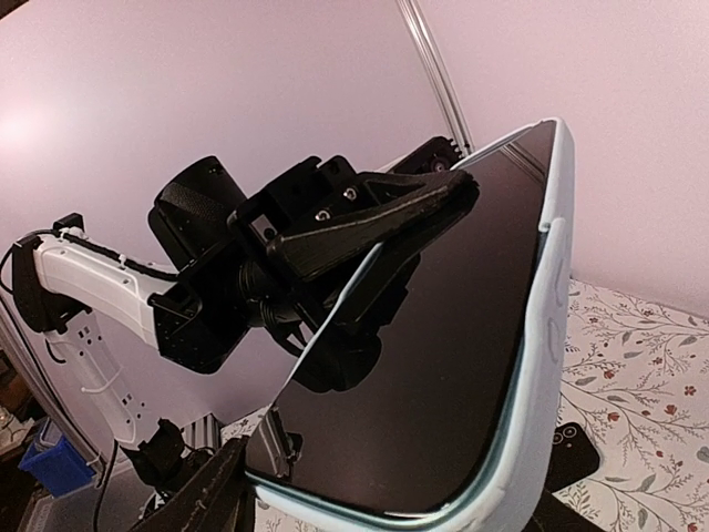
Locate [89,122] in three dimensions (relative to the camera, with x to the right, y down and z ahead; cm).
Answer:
(-47.2, -25.1, 52.0)

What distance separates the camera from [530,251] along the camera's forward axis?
7.2cm

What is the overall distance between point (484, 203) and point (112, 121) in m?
0.671

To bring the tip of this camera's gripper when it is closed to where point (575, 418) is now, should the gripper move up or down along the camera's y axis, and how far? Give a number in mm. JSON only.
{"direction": "down", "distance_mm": 134}

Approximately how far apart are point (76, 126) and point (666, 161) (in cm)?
93.5

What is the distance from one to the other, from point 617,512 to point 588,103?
537 mm

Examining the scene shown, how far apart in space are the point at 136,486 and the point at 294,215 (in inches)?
26.83

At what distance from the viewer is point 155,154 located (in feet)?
1.902

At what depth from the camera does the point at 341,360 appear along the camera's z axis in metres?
0.100

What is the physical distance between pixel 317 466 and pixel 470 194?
99 millimetres

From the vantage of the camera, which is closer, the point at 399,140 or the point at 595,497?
the point at 595,497

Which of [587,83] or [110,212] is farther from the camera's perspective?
[110,212]

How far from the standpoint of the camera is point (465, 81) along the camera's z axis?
0.683 meters

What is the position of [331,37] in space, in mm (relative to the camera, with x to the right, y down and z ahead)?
(-48, -442, 645)

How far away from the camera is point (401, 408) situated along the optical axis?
0.068 meters

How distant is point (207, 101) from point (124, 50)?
0.639 ft

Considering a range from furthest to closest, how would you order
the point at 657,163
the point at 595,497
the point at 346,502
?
1. the point at 657,163
2. the point at 595,497
3. the point at 346,502

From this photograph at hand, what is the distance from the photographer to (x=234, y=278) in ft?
0.801

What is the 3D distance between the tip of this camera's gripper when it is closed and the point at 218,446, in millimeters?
643

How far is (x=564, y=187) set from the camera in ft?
0.276

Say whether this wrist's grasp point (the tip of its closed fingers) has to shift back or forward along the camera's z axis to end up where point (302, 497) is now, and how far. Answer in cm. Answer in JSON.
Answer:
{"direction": "back", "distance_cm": 2.8}

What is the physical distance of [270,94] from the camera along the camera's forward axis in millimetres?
631

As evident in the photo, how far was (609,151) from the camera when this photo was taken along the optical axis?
0.469 meters

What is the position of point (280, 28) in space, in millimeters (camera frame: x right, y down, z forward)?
(-142, -445, 608)

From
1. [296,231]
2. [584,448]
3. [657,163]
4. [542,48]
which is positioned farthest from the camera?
[542,48]

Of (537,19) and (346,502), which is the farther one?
(537,19)

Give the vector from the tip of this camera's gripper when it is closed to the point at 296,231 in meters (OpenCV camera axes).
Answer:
(-0.027, -0.067, 0.065)
